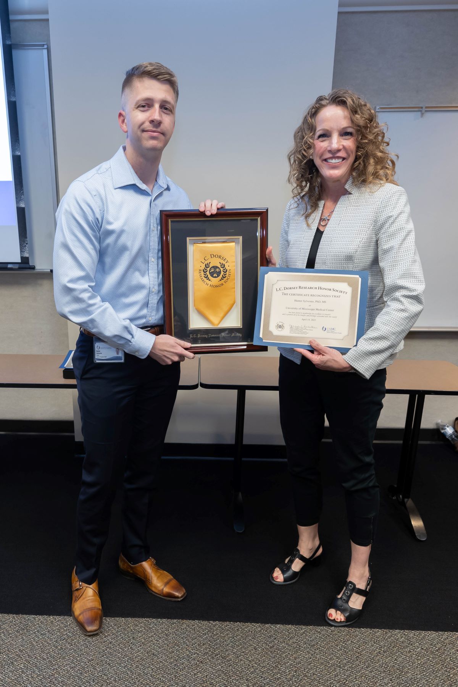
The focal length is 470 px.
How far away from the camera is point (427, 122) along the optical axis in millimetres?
2727

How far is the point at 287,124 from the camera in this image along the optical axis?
8.11ft

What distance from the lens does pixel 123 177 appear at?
1483mm

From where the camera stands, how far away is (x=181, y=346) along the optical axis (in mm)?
1532

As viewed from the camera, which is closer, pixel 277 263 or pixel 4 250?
pixel 277 263

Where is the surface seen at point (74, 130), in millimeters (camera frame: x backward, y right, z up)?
(-2453, -812, 1118)

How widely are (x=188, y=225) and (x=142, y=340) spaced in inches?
15.7

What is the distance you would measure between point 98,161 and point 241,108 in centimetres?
81

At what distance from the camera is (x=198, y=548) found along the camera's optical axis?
2.11 metres

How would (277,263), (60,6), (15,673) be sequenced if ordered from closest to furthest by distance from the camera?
(15,673)
(277,263)
(60,6)

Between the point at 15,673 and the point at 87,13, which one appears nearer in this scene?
the point at 15,673

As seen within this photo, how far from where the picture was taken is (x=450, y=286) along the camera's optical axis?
9.66ft

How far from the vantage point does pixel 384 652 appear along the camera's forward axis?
5.24 feet

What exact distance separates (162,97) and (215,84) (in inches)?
46.7

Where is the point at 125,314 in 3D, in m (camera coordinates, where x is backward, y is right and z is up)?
(-1.52, -0.34, 0.09)

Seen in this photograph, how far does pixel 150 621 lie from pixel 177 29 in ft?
8.77

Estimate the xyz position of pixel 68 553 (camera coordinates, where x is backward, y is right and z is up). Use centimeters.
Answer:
(-204, -70, -92)

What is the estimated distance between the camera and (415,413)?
242 centimetres

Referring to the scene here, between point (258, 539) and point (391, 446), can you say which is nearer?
point (258, 539)

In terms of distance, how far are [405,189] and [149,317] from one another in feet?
6.66

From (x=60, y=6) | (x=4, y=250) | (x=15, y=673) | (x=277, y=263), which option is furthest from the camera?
(x=4, y=250)

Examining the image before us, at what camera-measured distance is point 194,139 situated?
2.51 metres

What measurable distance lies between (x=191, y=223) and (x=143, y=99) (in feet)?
1.27
